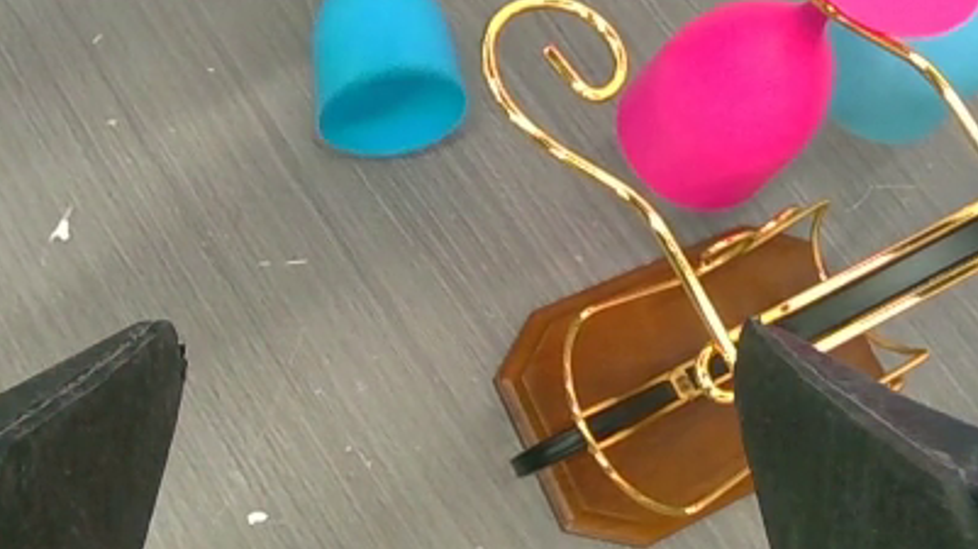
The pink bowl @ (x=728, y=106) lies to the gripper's right.
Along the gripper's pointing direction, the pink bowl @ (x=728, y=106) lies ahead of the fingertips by 212 millimetres.
